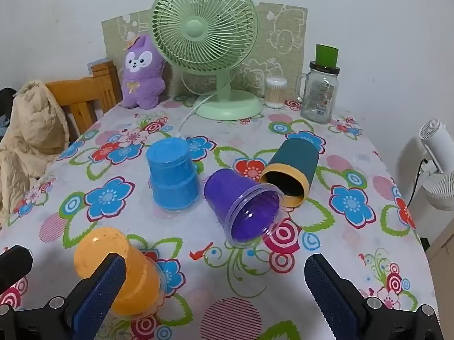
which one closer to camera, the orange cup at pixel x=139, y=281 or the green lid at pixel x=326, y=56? Going with the orange cup.
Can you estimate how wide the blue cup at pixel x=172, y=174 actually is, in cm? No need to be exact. My estimate is 6 cm.
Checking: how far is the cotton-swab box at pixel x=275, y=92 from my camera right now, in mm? That's 498 mm.
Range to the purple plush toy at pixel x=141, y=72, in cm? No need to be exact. The purple plush toy at pixel x=141, y=72 sits about 50 cm away.
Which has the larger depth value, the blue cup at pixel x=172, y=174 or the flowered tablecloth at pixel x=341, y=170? The farther one is the flowered tablecloth.
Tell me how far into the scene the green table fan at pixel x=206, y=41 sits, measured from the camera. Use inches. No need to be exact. Roughly 13 in from the viewpoint.
